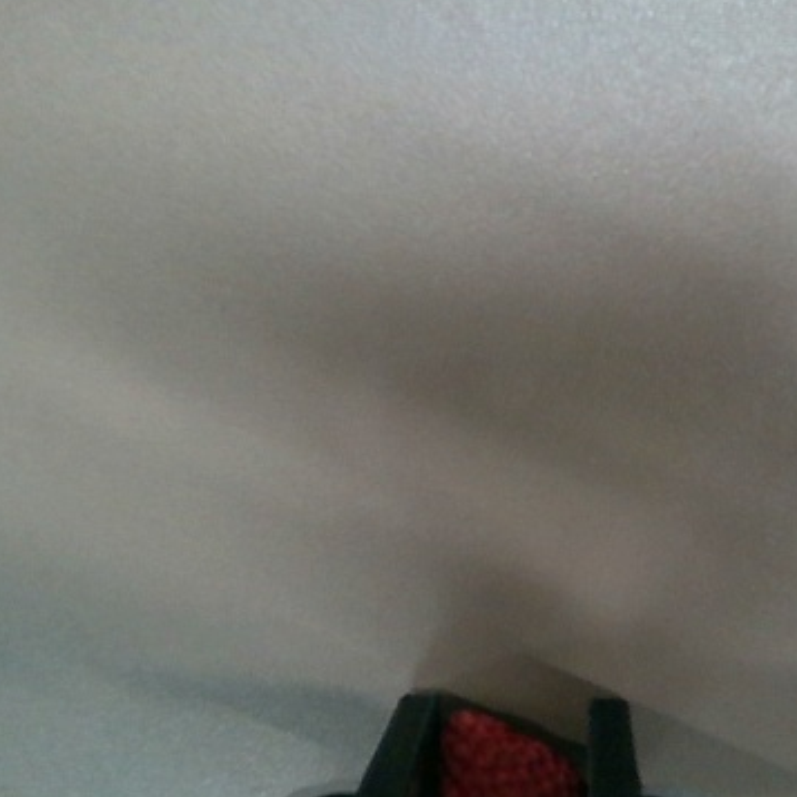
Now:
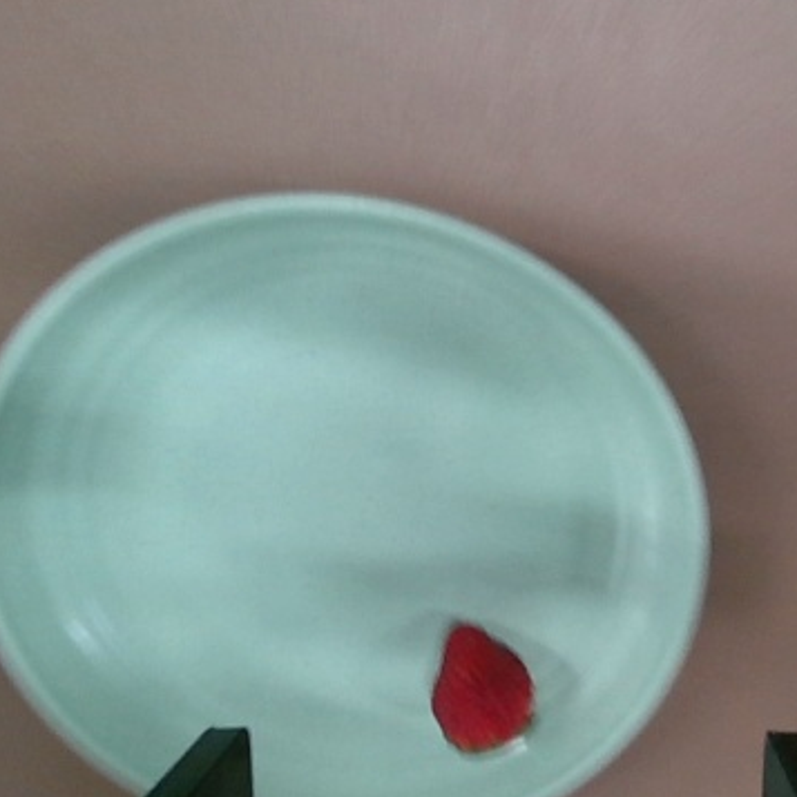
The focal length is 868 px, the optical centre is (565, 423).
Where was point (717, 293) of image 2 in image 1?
out of view
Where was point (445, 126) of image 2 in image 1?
out of view
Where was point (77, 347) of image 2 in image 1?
out of view
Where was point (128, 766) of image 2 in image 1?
out of view
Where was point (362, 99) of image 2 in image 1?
out of view
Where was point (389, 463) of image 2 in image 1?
out of view
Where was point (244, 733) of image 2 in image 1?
on the gripper
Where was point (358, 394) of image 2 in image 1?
out of view
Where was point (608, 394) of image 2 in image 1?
out of view
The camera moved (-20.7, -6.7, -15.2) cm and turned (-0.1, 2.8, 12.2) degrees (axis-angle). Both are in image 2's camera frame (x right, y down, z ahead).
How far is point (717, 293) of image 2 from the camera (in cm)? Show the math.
Match in image 1: out of view, so can't triangulate
Depth by eye ≈ 24.4 cm
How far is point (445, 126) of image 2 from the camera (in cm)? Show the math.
Match in image 1: out of view, so can't triangulate
Depth by eye ≈ 22.6 cm
